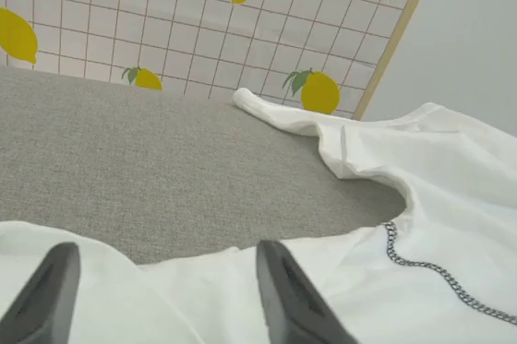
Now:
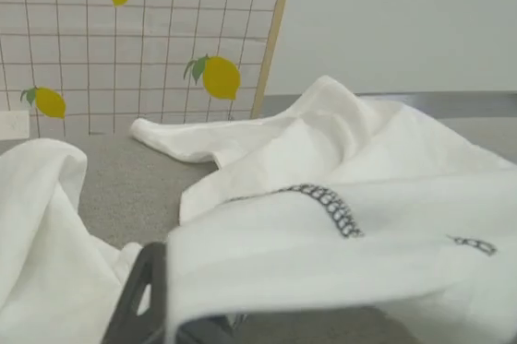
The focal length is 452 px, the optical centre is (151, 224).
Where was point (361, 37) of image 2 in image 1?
[474, 89]
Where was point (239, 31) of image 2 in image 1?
[349, 52]
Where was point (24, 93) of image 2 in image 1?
[126, 71]
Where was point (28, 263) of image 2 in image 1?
moved
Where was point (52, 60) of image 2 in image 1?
[160, 44]
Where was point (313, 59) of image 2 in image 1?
[418, 101]
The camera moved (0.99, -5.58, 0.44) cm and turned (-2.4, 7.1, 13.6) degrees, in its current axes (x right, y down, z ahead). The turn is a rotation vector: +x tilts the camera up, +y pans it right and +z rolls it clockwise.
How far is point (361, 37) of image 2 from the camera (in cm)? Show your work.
In image 1: (474, 89)
Lens distortion: too large to triangulate
Depth by eye ~ 110.2 cm
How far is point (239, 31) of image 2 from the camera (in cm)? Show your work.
In image 1: (349, 52)
Lens distortion: small
Without the rotation = (349, 52) rotated by (2.4, -7.1, -13.6) degrees = (243, 3)
Parallax in y = 3 - 31 = -28 px
Pixels from centre = 3 - 224 = -221 px
Depth = (focal length * move down - pixels from centre * move ahead) / parallax = (452 * (-5.58) - (-221) * 0.44) / (-28) = (-2522.16 - (-97.24)) / (-28) = -2424.92 / (-28) = 86.6 cm
